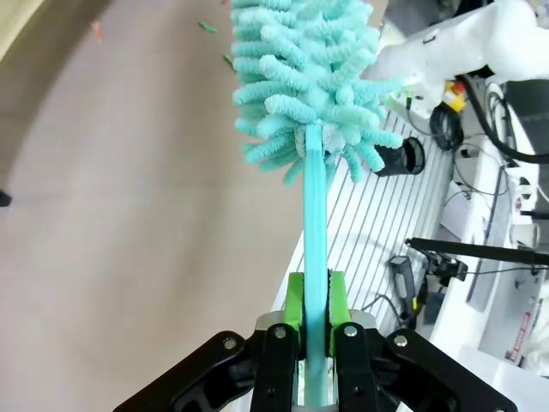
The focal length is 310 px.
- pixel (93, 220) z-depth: 12.5 in
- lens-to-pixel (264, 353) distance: 3.6 in
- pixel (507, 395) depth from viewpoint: 16.8 in
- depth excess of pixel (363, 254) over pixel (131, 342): 13.4 in
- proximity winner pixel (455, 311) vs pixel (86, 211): pixel (86, 211)
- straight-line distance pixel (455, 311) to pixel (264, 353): 32.0 in
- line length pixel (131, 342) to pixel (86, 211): 6.7 in
